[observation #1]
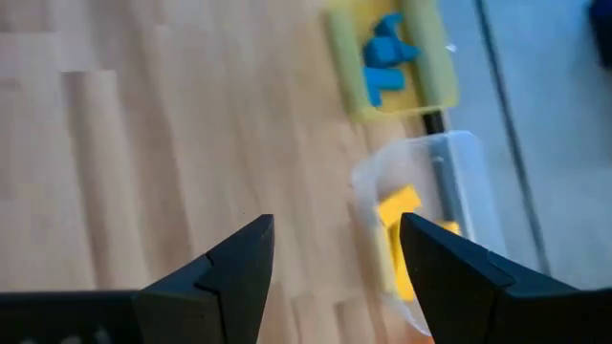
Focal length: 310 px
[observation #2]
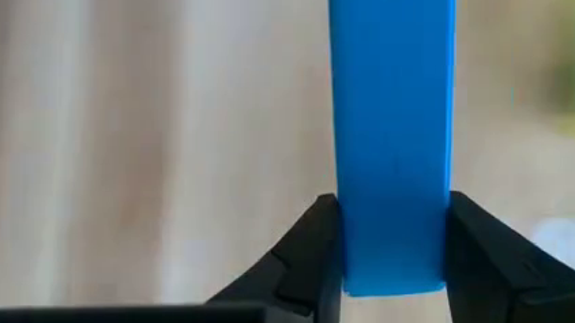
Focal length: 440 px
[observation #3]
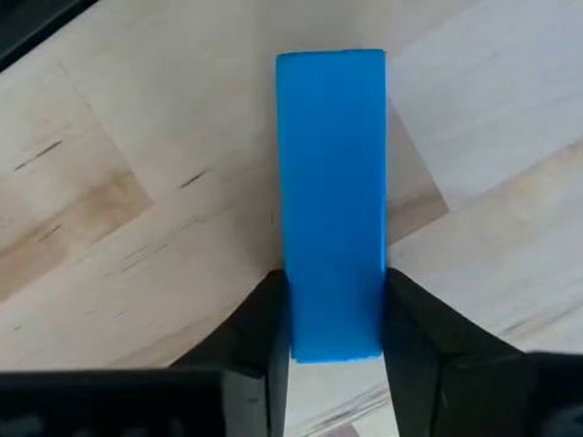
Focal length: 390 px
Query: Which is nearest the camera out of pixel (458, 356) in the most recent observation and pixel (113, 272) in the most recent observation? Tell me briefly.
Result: Looks like pixel (458, 356) in the most recent observation.
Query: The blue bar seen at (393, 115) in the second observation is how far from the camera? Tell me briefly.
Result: It's roughly 86 mm from the lens.
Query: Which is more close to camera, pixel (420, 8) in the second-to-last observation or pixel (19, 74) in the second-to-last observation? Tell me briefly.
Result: The closer one is pixel (420, 8) in the second-to-last observation.
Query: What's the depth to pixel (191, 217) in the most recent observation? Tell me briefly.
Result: Its depth is about 103 mm.
